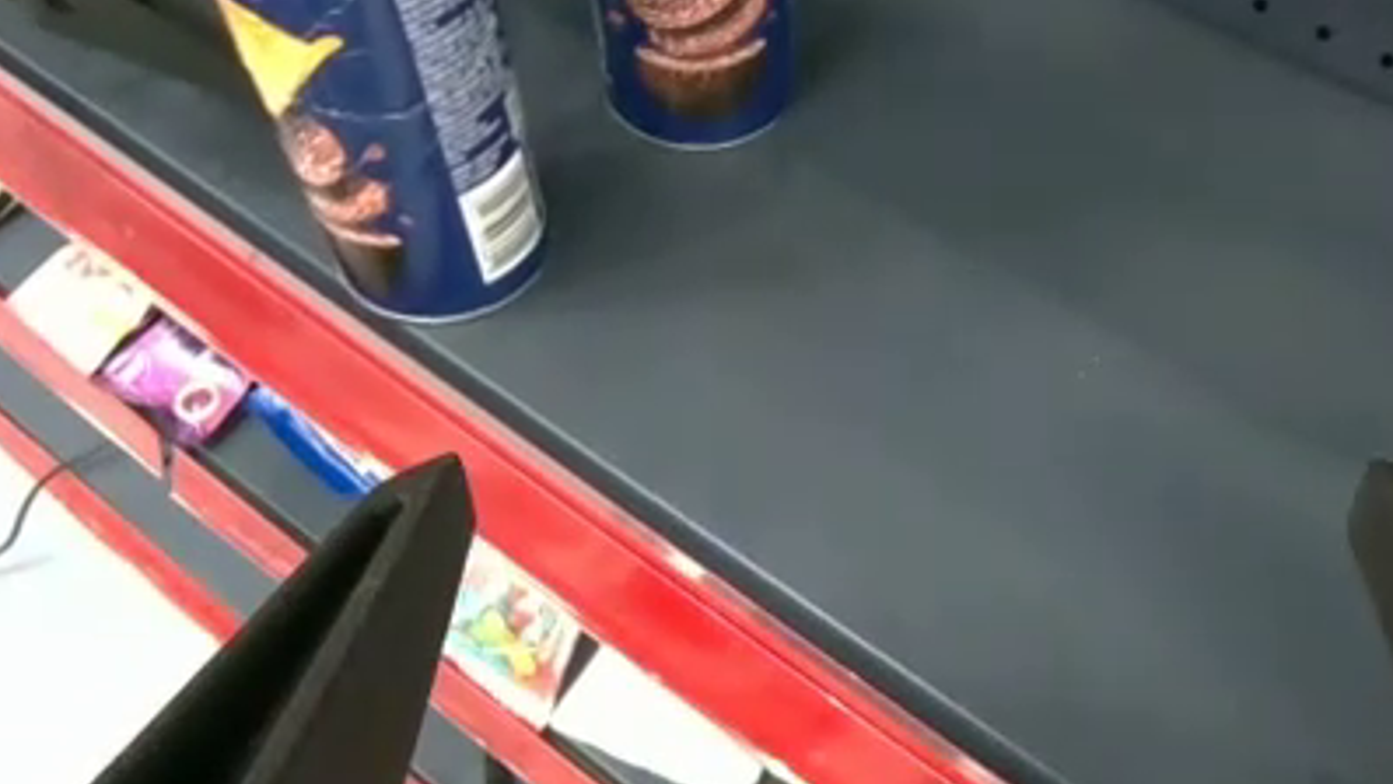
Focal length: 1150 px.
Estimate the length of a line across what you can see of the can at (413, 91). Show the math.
True span ≈ 5.7 cm
Opposite edges: (273, 121), (510, 71)
Span in the image = √((510 - 273)² + (121 - 71)²) = 242 px
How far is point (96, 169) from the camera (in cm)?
38.2
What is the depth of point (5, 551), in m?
1.309
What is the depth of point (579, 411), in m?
0.319
